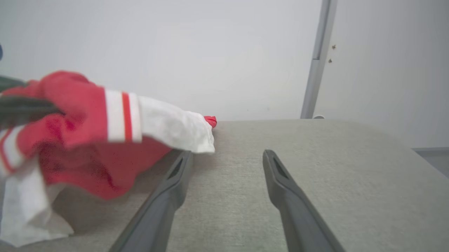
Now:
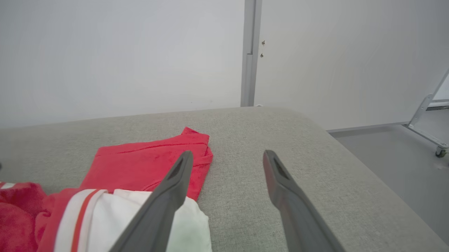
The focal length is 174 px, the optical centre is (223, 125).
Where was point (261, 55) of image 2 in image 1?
[330, 60]
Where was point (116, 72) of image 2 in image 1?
[178, 76]
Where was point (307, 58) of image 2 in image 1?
[385, 65]
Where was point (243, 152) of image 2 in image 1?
[330, 179]
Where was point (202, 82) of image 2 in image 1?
[261, 89]
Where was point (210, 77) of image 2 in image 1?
[270, 84]
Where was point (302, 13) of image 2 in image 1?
[385, 13]
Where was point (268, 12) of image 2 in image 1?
[343, 12]
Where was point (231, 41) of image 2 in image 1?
[298, 45]
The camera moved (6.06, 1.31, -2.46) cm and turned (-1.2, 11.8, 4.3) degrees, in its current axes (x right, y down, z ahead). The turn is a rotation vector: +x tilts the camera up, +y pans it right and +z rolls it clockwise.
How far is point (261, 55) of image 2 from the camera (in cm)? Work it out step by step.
Same point in image 1: (330, 60)
Lens distortion: small
Without the rotation = (330, 60) rotated by (1.2, -11.8, -4.3) degrees = (282, 56)
Parallax in x = 282 - 261 = 21 px
Pixels from centre = 282 - 223 = 59 px
Depth = (focal length · move right - pixels from centre · move ahead) / parallax = (174 · 6.06 - 59 · (-2.46)) / 21 = (1054.44 - (-145.14)) / 21 = 1199.58 / 21 = 57.1 cm
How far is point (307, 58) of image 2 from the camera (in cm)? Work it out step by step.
Same point in image 1: (385, 65)
Lens distortion: too large to triangulate
Depth by eye ≈ 59.8 cm
